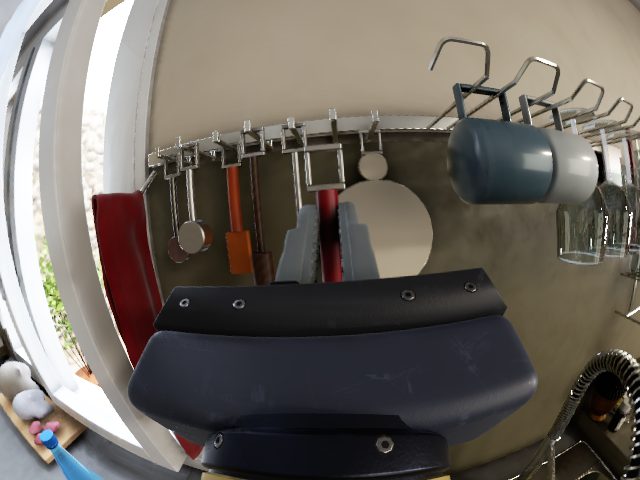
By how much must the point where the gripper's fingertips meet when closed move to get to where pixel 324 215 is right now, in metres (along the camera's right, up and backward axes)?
(-0.003, 0.000, 0.007)

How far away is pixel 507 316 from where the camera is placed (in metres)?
0.307

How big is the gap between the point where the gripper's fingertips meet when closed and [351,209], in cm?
2.2

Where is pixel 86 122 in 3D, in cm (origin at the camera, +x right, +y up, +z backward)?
(-331.0, 166.5, -224.9)

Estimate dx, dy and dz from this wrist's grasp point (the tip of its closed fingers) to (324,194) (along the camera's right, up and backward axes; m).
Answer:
(-0.003, 0.013, 0.009)

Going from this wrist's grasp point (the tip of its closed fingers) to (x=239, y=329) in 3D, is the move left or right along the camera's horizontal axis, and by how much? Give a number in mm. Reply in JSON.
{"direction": "left", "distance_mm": 28}

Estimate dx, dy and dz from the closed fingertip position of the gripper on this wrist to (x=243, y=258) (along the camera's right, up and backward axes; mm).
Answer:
(-93, -36, -120)

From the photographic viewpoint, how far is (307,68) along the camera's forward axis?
29.2 centimetres

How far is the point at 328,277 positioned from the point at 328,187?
0.186 ft

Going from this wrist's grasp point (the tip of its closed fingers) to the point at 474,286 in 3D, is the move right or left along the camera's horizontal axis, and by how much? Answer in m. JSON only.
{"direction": "right", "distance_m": 0.042}

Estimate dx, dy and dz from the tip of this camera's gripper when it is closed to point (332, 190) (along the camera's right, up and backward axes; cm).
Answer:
(0.2, 1.6, 0.9)

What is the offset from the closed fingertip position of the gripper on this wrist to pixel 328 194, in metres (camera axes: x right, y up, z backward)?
(0.000, 0.013, 0.009)

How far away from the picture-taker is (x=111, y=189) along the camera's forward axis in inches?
12.85

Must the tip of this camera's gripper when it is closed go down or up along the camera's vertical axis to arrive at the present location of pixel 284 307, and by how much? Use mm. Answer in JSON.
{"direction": "down", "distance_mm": 34}

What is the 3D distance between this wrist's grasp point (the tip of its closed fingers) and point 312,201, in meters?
0.151

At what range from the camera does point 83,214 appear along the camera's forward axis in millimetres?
276

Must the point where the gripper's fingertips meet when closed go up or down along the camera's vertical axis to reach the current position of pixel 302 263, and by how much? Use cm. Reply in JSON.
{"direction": "down", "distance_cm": 2.5}

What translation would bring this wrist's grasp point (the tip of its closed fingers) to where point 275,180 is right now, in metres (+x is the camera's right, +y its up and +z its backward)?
(-0.061, 0.060, -0.147)
